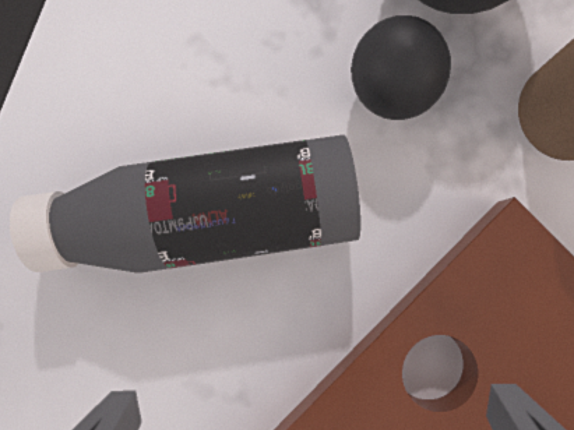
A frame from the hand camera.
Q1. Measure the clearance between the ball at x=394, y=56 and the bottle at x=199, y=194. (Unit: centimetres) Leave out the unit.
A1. 1.7

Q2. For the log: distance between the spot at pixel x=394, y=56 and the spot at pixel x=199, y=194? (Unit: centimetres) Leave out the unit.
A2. 8.7

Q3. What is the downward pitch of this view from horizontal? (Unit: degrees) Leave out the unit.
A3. 84

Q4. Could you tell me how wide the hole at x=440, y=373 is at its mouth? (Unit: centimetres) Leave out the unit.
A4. 3.1

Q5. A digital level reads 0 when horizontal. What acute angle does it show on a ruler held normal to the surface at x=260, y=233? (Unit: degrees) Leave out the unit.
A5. 48

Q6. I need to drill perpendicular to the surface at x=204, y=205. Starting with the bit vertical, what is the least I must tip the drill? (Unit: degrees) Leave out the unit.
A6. 4

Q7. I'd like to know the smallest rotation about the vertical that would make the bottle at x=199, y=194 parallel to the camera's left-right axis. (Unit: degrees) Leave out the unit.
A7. 8

